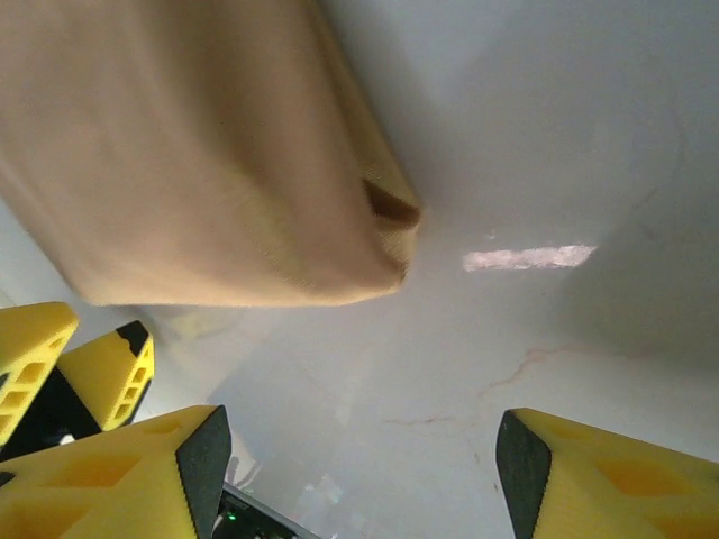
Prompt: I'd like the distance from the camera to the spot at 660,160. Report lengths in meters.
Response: 0.065

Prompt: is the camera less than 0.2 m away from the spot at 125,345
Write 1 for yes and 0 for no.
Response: 0

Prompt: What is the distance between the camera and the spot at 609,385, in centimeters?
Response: 9.7

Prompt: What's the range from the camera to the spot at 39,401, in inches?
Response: 10.3

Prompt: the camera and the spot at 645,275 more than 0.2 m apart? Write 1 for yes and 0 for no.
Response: 0

